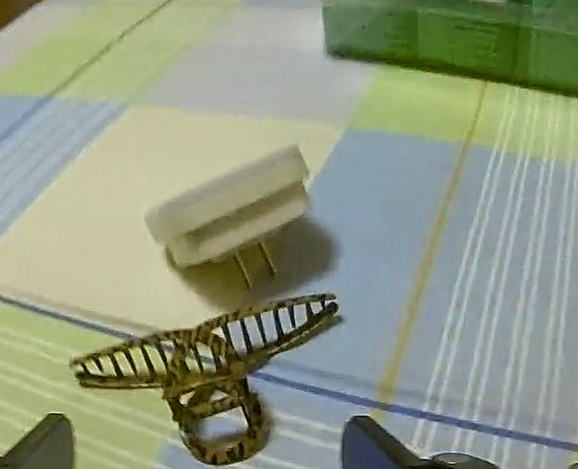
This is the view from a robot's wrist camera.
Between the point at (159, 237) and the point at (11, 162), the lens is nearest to the point at (159, 237).
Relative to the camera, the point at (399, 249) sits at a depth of 11.6 inches.
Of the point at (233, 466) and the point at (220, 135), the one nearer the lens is the point at (233, 466).
